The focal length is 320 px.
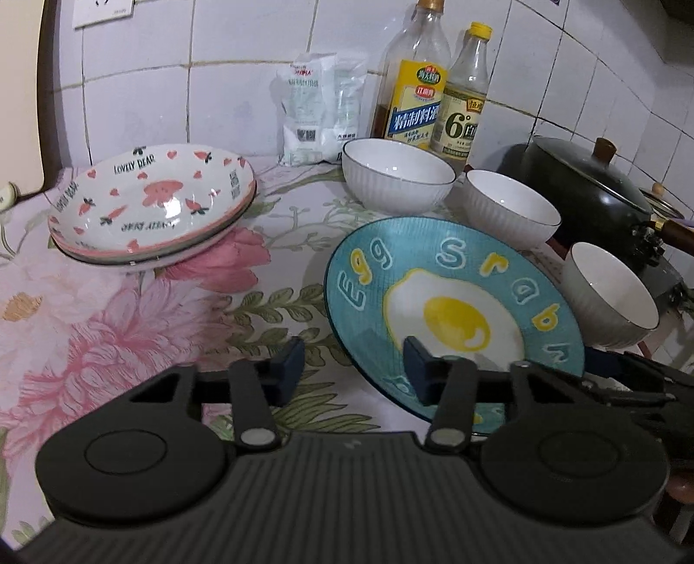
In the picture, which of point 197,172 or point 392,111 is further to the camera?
point 392,111

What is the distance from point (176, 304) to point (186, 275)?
0.030 meters

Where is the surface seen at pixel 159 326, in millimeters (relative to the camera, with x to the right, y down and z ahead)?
(-124, 37, 182)

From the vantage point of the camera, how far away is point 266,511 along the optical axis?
0.040m

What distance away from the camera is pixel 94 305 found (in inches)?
7.06

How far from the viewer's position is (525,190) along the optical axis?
350 mm

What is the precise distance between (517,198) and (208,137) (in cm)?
40.3

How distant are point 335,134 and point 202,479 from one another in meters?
0.398

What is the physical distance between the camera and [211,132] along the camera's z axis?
373mm

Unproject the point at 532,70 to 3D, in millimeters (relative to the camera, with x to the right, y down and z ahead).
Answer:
(335, -362, 439)

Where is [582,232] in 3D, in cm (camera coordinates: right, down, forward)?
(33.4, -5.2, 37.3)

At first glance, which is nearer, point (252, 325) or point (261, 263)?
point (252, 325)

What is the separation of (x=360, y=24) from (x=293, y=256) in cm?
32.4

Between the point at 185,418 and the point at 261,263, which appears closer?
the point at 185,418

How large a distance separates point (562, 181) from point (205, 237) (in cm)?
44.3

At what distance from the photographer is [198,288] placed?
21.4 cm

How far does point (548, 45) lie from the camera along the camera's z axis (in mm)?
404

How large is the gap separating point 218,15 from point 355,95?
0.685 feet

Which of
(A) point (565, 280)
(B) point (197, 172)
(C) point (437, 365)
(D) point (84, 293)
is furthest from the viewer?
(B) point (197, 172)

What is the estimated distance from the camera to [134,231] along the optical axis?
22.5cm

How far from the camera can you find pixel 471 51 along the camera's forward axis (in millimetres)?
365

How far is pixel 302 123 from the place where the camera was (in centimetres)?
36.0

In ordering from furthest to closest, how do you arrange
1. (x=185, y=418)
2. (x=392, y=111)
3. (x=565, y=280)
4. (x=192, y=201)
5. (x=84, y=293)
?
(x=392, y=111)
(x=192, y=201)
(x=565, y=280)
(x=84, y=293)
(x=185, y=418)
